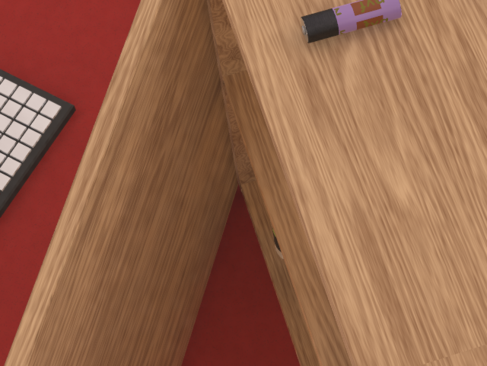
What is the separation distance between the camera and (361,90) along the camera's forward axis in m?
0.834

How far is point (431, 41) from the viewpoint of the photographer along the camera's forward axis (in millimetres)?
847

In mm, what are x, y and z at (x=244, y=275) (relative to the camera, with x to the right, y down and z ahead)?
(1, 92, 1263)

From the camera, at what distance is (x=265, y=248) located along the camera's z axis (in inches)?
49.36

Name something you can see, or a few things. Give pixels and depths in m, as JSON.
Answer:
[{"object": "battery", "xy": [348, 18], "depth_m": 0.839}]

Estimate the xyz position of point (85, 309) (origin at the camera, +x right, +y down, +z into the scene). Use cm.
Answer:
(-10.7, 8.5, 86.3)

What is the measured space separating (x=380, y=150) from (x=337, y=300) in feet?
0.346

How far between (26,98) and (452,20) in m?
0.621

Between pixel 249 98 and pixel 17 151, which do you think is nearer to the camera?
pixel 249 98

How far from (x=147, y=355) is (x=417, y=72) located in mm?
376

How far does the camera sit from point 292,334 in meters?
1.213

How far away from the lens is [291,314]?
1222 millimetres

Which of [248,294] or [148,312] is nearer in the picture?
[148,312]

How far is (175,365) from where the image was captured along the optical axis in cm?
119.6

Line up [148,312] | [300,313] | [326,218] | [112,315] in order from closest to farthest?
[326,218], [112,315], [148,312], [300,313]

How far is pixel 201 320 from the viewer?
4.087 feet

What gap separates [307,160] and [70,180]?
0.555 meters

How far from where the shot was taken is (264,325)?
4.065 feet
